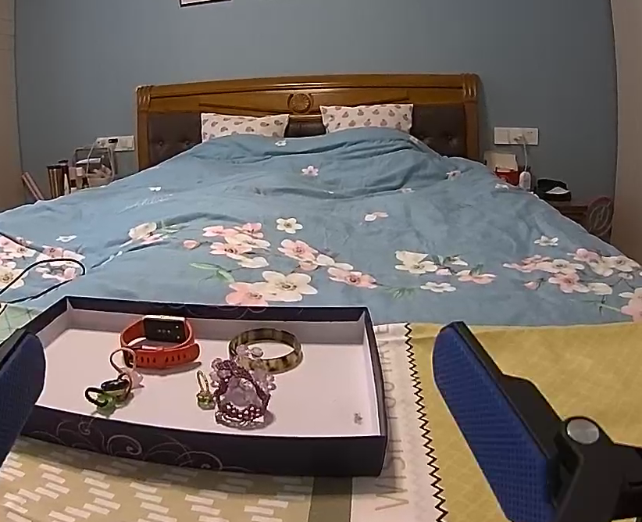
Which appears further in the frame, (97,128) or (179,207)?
(97,128)

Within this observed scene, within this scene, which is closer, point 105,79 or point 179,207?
point 179,207

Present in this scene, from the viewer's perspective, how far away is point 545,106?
2.284 metres

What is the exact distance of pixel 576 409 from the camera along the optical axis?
0.313 m

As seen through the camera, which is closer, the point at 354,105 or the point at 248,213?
the point at 248,213

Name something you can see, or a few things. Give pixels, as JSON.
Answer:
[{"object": "mottled bangle", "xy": [265, 349]}, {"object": "red watch", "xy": [159, 341]}]

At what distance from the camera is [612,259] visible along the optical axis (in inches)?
34.87

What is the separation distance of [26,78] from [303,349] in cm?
303.6

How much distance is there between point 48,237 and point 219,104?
1446mm

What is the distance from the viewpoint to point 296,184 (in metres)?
1.590

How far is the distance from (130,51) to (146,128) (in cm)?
49.4

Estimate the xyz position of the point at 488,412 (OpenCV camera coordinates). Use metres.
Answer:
(0.035, 0.032, 0.092)

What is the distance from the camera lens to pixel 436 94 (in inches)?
88.28

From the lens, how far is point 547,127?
2.318 m

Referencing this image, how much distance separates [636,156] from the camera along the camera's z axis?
6.836 ft

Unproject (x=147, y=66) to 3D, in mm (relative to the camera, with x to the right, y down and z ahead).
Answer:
(-961, -1093, 2412)

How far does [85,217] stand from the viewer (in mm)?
1243

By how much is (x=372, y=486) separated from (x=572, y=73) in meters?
2.617
